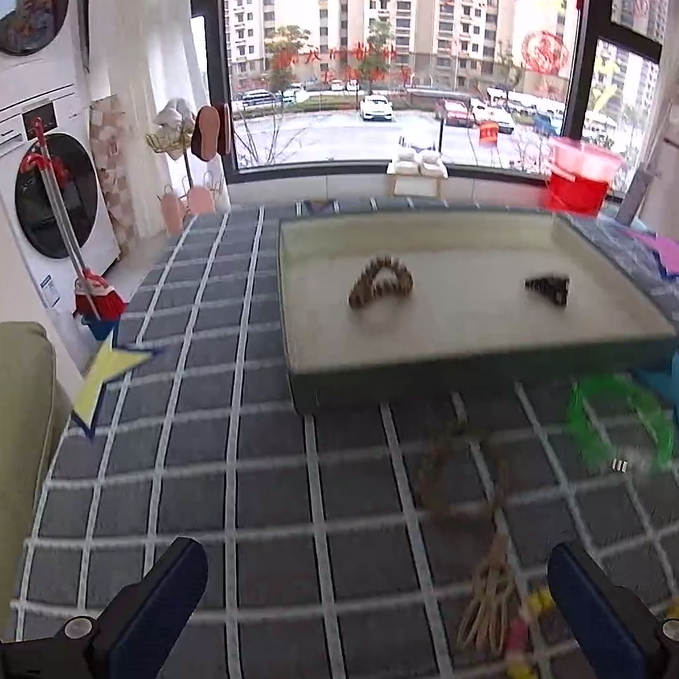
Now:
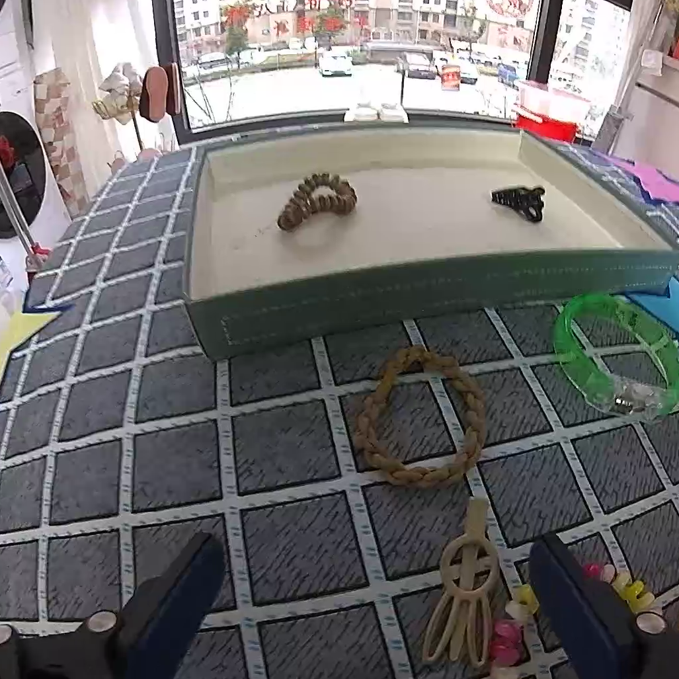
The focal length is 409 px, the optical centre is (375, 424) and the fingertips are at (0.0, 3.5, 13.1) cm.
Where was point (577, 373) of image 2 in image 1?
[583, 441]
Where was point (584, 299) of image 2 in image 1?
[595, 378]
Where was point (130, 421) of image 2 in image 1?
[232, 458]
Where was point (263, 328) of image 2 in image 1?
[345, 397]
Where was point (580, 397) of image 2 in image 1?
[583, 461]
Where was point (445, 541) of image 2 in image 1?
[476, 562]
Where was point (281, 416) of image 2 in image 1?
[358, 464]
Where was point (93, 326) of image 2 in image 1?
[188, 372]
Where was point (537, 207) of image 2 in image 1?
[562, 294]
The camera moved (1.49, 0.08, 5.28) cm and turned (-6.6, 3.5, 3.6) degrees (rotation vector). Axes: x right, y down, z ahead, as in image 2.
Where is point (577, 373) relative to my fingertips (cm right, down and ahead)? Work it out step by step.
Match in image 1: (583, 441)
Lens distortion: too large to triangulate
Estimated depth ≈ 16.2 cm
Right of the camera ≈ 8.8 cm
Down from the camera ≈ -2.2 cm
From the fingertips = (right, down, depth) - fingertips = (8.8, -2.2, 16.2) - (0.0, 3.5, 13.1) = (8.8, -5.7, 3.1) cm
Is that point where the fingertips would close? no
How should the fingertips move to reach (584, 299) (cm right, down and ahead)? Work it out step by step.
Match in image 1: (595, 378)
Lens distortion: noticeable, but triangulation still works here
Corrected for the turn = (595, 378) rotated by (6.6, -3.5, -3.6) degrees = (563, 319)
Parallax in x = 563 - 584 = -21 px
Pixels from centre = 563 - 375 = 188 px
Depth = (focal length × move right - pixels from centre × move ahead) / parallax = (409 × 1.49 - 188 × 5.28) / (-21) = (609.41 - 992.64) / (-21) = -383.23 / (-21) = 18.2 cm
Right of the camera ≈ 10.7 cm
Down from the camera ≈ -6.4 cm
From the fingertips = (right, down, depth) - fingertips = (10.7, -6.4, 18.2) - (0.0, 3.5, 13.1) = (10.7, -9.9, 5.1) cm
Is that point where the fingertips would close? no
